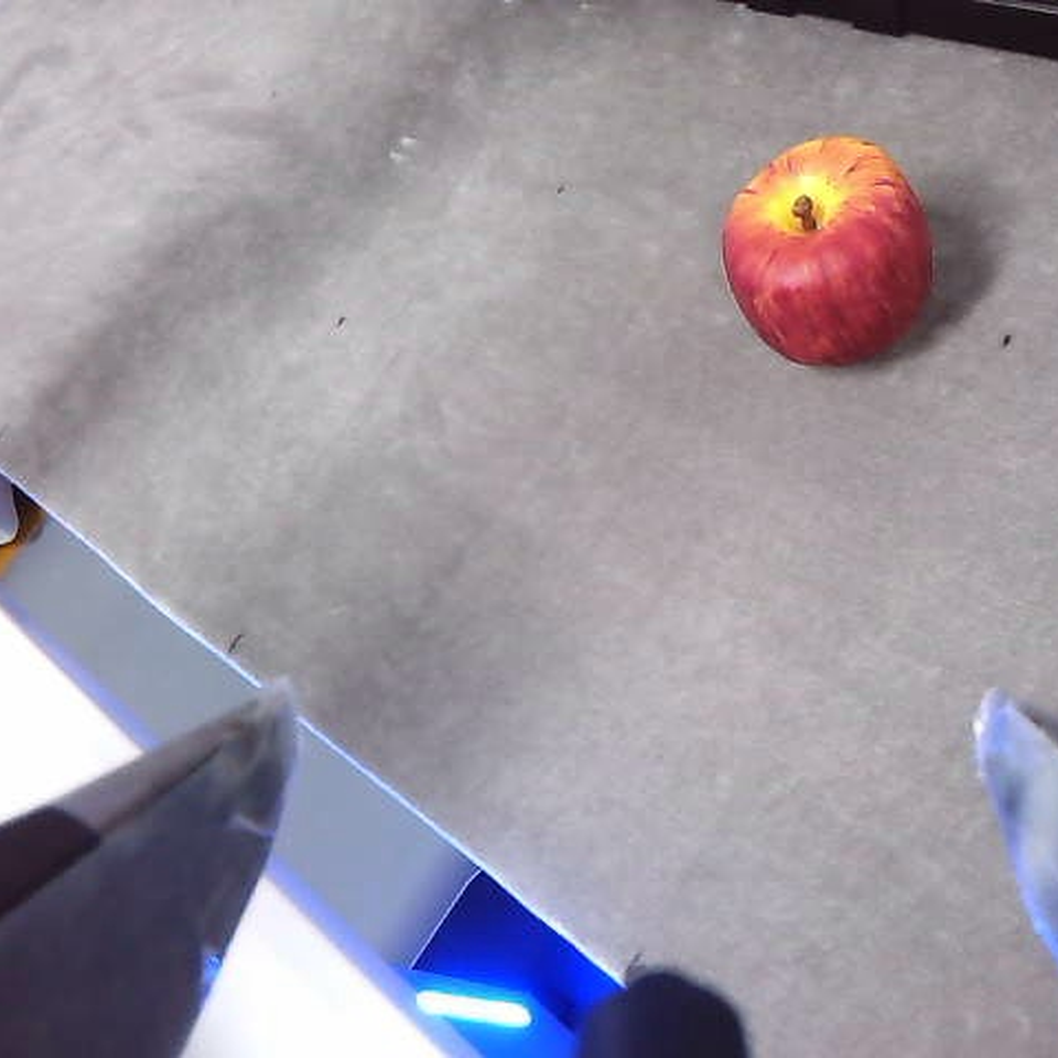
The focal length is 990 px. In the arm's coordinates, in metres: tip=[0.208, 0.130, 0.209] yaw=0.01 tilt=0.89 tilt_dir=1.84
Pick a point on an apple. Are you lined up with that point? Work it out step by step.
Apple: pixel (827, 241)
Spot straight below the gripper: (833, 902)
Gap right in the image ≈ 0.023 m
Gap up in the image ≈ 0.191 m
Image right, in the arm's axes = (cos(yaw), sin(yaw)) = (cos(0.01), sin(0.01)) = (1.000, 0.010)
Image up, in the arm's axes = (-sin(yaw), cos(yaw)) = (-0.010, 1.000)
Move = gap right * image right + gap up * image up = 0.023 * (1.000, 0.010) + 0.191 * (-0.010, 1.000) = (0.021, 0.191) m
Goal = tip + move = (0.208, 0.130) + (0.021, 0.191) = (0.229, 0.321) m
Length of the move = sqrt(0.021^2 + 0.191^2) = 0.192 m
Lined up (within 0.02 m)? 0.192 >= 0.02, so no
